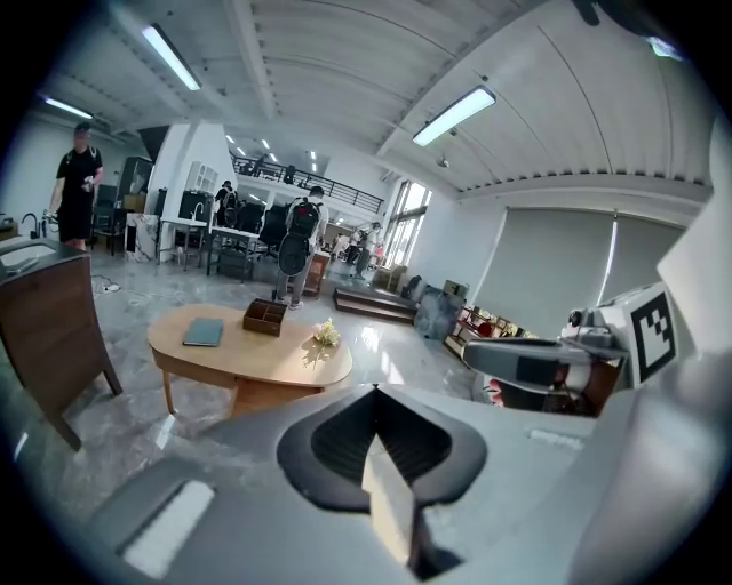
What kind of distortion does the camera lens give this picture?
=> Curved, fisheye-style distortion
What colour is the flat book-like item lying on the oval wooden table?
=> Blue-green
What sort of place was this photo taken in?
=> A large indoor workspace
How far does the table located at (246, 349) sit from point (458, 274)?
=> 3.13 m
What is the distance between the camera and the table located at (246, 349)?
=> 0.62 m
